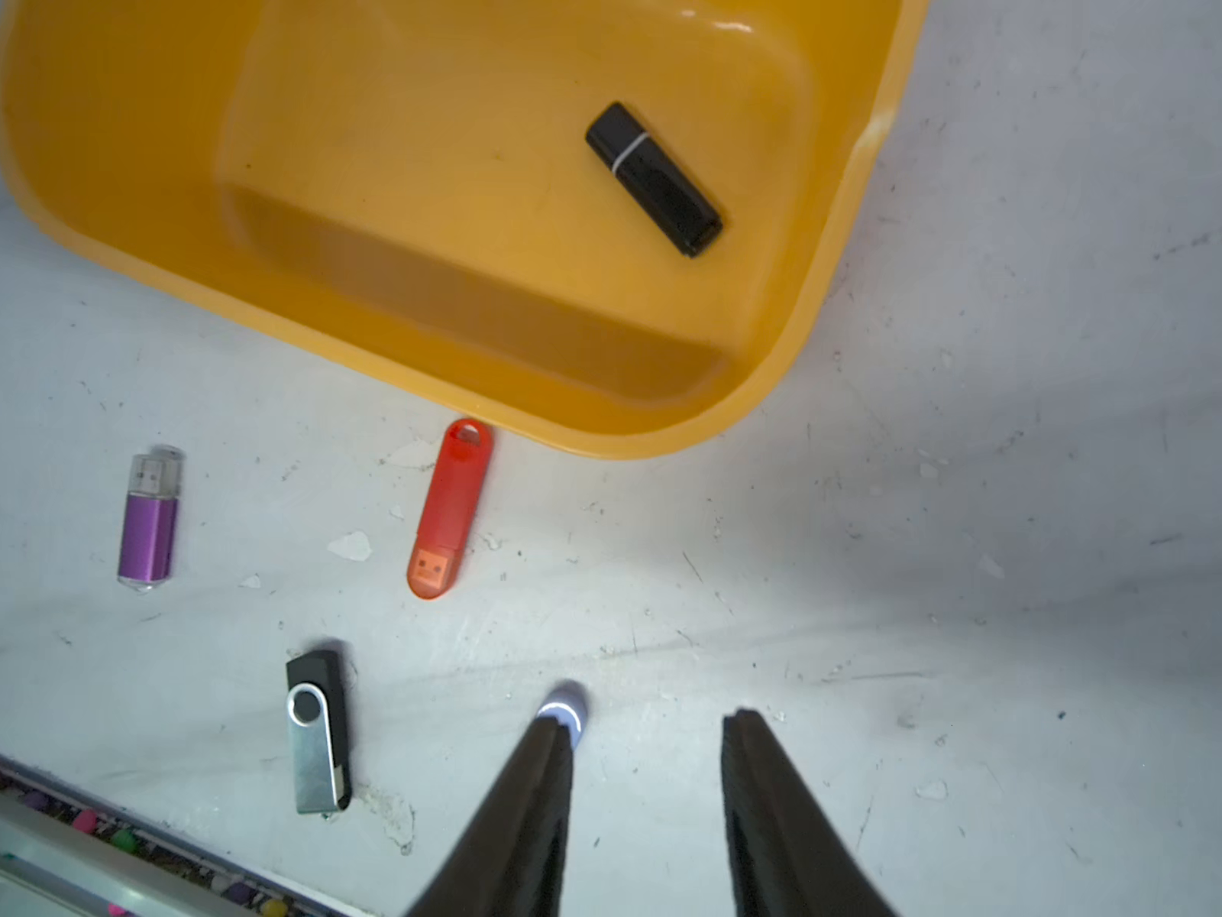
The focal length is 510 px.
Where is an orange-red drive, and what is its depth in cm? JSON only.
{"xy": [448, 510], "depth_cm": 19.0}
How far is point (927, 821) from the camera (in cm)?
17.5
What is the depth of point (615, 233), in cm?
18.9
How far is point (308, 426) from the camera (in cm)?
20.7
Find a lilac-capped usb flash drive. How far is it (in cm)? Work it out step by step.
Location: (153, 491)
Opposite edges: (141, 591), (157, 450)
Apparent size = √((157 - 141)² + (591 - 450)²) = 142 px
Real size ≈ 5.5 cm
Depth = focal length × real size / apparent size = 510 × 5.5 / 142 = 19.8 cm
